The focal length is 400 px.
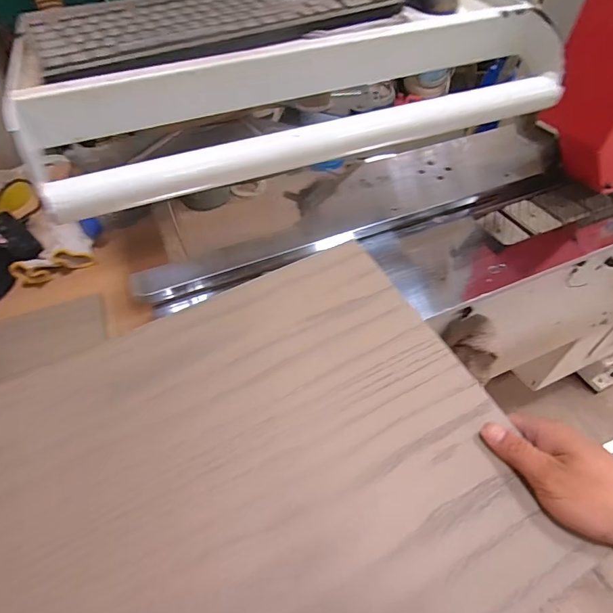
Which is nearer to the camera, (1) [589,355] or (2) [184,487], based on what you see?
(2) [184,487]

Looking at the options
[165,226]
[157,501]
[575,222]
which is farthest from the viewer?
[165,226]

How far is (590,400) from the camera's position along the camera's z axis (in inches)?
57.83

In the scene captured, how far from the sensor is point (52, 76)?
39.7cm

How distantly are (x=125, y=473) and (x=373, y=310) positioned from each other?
0.912ft

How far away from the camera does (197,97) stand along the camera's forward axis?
483 millimetres

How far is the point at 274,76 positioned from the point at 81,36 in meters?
0.21

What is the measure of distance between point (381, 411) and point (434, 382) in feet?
0.18

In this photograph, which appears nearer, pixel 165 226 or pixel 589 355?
pixel 165 226

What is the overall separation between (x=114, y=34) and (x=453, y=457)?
54.4 centimetres

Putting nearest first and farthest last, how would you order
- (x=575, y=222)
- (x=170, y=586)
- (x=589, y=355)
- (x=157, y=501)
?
1. (x=170, y=586)
2. (x=157, y=501)
3. (x=575, y=222)
4. (x=589, y=355)

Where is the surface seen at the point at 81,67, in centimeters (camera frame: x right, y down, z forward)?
(-22.8, -24.0, 41.0)

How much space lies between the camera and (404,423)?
0.34 meters

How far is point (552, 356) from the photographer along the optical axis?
124.9 cm

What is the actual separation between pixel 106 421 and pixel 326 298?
248 millimetres

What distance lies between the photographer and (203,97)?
1.600 ft

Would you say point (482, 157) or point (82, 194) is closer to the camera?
point (82, 194)

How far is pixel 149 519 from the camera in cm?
30.7

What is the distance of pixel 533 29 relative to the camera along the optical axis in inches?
19.31

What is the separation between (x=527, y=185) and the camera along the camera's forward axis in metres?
0.69

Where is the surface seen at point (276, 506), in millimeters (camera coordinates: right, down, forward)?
(-24, 158, 306)

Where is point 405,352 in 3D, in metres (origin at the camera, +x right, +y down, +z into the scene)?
(0.096, 0.045, 0.384)

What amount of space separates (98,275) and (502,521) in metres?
0.68
